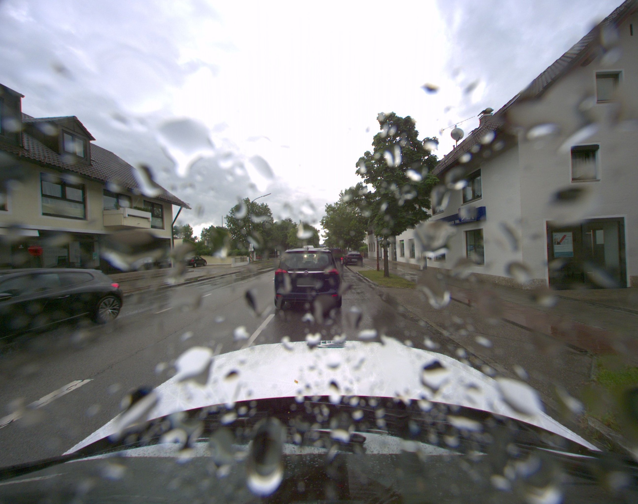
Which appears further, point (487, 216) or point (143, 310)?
point (487, 216)

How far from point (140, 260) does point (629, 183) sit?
2641 cm

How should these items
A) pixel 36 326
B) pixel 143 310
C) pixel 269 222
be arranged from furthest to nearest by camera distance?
pixel 269 222 → pixel 143 310 → pixel 36 326

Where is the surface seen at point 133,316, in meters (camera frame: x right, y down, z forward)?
(-5.04, 1.72, 6.33)

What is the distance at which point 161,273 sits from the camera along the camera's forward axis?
18.3 metres

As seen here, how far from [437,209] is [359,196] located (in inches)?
248

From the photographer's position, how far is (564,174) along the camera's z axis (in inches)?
314

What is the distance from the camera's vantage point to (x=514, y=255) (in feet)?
27.7

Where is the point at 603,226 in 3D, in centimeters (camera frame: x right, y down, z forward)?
(989, -85, 842)

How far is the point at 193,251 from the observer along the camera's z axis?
34.6 m

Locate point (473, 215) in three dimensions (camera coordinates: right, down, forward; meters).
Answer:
(6.41, -1.48, 10.21)

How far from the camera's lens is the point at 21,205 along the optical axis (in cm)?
1138

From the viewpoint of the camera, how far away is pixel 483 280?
10233 mm

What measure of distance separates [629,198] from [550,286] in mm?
3841

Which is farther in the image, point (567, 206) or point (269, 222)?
point (269, 222)

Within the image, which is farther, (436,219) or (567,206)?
(436,219)

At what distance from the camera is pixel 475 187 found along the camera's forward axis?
10.8 metres

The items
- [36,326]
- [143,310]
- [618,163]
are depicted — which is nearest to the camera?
[36,326]

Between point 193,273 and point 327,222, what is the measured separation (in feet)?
69.6

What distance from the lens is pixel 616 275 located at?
26.7 feet

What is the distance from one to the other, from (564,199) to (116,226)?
22838mm

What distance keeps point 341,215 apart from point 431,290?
3167 cm

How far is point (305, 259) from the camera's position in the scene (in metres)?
5.88
